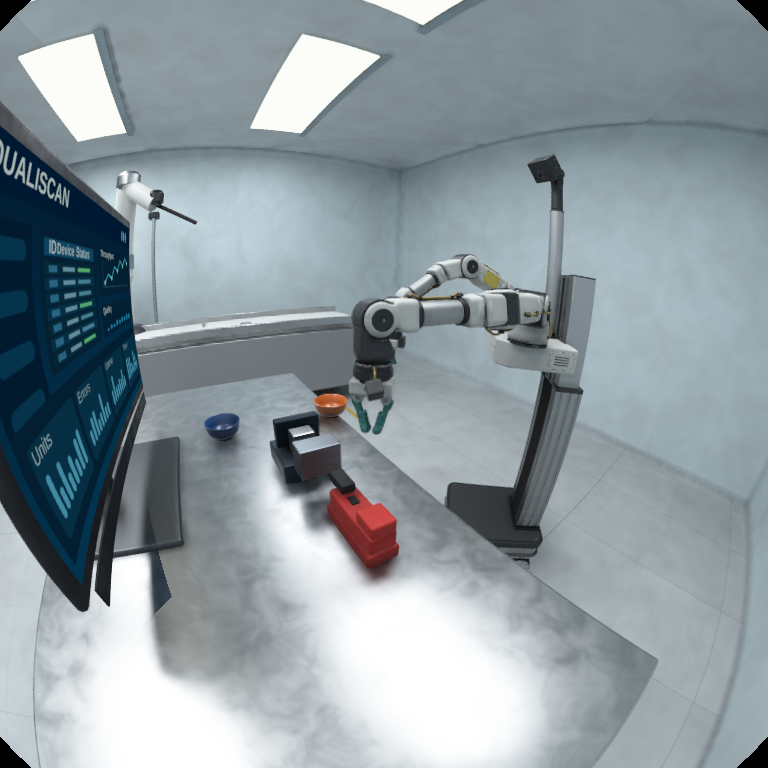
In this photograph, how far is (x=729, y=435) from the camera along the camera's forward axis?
1.380 meters

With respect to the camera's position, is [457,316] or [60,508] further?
[457,316]

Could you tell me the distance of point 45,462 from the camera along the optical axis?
203mm

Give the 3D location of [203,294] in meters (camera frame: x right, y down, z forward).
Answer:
(-2.240, -1.111, 3.351)

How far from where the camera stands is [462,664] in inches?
11.39

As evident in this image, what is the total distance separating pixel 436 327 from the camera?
427.9 centimetres

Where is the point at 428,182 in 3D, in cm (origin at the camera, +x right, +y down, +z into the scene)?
(63.4, -287.0, 381.5)

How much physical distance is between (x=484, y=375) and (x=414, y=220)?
8.242 ft

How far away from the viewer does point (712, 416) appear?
152.2 cm

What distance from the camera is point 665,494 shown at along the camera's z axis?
1565 millimetres

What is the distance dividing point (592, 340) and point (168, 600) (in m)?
3.203

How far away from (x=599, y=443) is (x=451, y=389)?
1735 mm

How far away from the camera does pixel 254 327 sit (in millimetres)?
2373

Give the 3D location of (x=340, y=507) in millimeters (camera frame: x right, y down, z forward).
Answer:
(-76, 216, 517)

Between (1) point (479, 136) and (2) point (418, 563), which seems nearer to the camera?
(2) point (418, 563)

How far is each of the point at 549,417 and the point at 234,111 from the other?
11.823 ft

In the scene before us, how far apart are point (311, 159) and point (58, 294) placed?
437.0 cm

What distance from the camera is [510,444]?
2369 mm

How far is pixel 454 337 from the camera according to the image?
401.9cm

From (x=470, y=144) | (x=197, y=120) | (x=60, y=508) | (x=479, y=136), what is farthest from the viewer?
(x=470, y=144)

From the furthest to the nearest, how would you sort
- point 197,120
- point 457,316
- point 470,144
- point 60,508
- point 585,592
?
1. point 470,144
2. point 197,120
3. point 585,592
4. point 457,316
5. point 60,508

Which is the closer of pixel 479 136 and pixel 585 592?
pixel 585 592

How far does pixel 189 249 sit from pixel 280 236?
1.201 meters
